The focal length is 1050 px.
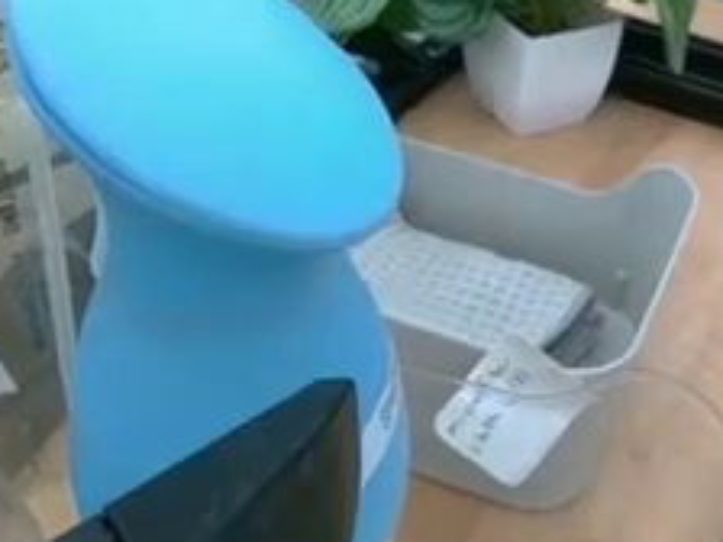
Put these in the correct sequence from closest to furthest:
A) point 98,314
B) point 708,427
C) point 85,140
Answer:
point 85,140 < point 98,314 < point 708,427

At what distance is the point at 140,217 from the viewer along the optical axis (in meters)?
0.144

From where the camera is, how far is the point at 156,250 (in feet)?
0.481

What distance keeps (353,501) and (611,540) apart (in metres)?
0.296

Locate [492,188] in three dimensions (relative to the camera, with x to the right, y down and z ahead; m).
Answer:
(0.060, -0.037, 0.470)

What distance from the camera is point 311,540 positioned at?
9.1 cm

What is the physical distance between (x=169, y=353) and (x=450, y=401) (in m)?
0.194

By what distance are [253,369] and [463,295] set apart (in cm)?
27.3

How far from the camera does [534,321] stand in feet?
1.326

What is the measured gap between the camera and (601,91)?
1.912 ft

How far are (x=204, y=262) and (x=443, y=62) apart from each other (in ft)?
1.614

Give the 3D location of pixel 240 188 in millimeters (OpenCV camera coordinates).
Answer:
(-15, -11, 136)

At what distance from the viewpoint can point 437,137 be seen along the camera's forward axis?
0.579 m

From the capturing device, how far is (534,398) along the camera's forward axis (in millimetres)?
329

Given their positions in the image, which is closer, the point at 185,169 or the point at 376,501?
the point at 185,169

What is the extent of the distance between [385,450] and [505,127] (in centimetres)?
42.4

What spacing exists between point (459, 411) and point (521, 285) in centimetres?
10.2

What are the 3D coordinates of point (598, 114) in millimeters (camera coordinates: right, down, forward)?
(141, -93, 603)

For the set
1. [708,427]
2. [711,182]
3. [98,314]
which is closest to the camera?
[98,314]

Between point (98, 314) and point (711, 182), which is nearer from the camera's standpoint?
point (98, 314)

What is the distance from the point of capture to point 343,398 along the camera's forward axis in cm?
10.3

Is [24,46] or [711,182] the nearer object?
[24,46]

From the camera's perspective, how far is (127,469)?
16.6cm
